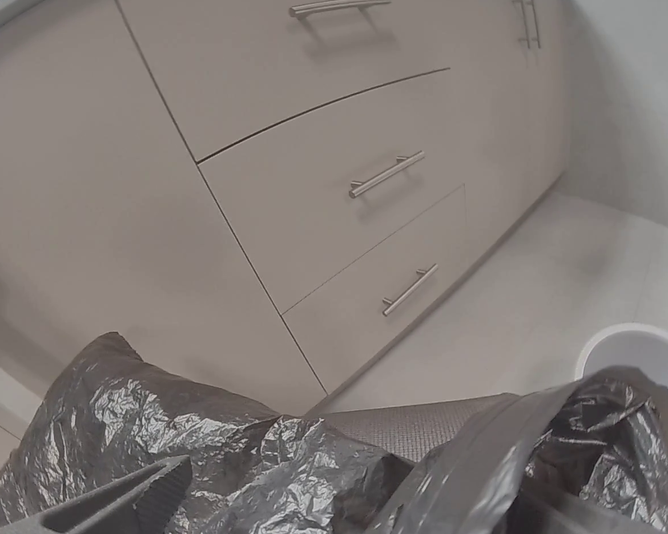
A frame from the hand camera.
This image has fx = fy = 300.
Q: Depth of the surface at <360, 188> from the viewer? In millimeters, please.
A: about 401 mm
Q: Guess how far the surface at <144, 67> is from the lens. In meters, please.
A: about 0.222 m
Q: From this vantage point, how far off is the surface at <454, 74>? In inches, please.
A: about 18.4 in
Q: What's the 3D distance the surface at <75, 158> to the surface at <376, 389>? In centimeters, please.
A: about 66.0 cm
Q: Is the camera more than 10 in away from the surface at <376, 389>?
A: yep
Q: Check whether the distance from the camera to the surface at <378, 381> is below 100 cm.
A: yep
